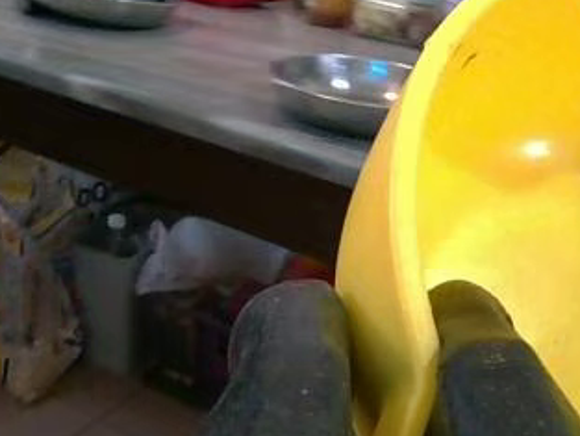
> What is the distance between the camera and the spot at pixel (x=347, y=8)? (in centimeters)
94.5 centimeters
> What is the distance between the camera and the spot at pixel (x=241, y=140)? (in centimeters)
53.5 centimeters
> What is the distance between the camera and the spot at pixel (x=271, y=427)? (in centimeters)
6.1 centimeters
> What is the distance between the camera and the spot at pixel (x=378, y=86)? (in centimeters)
63.2 centimeters
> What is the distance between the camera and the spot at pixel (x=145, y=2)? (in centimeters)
81.8 centimeters
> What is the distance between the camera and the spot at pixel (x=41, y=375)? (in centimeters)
129.3 centimeters
